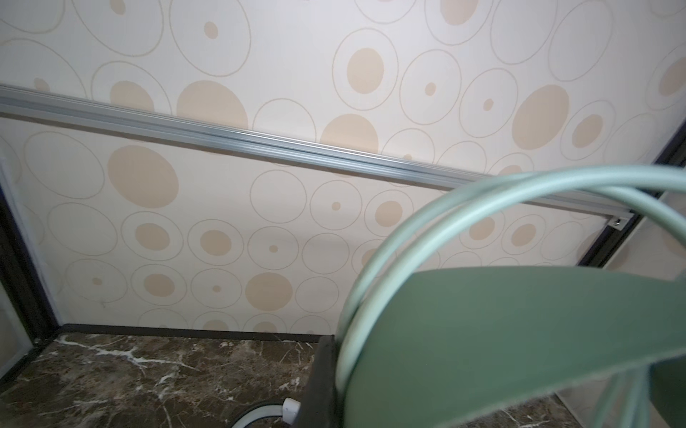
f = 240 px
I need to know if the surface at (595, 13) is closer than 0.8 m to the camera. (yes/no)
yes
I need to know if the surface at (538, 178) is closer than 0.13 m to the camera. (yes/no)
yes
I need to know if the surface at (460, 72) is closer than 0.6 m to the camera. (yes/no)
yes
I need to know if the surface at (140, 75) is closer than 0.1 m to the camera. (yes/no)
no
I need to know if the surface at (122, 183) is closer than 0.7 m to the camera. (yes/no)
yes
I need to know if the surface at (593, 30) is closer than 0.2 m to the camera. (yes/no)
no
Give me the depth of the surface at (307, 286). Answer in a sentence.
The surface at (307, 286) appears at a camera distance of 0.555 m.
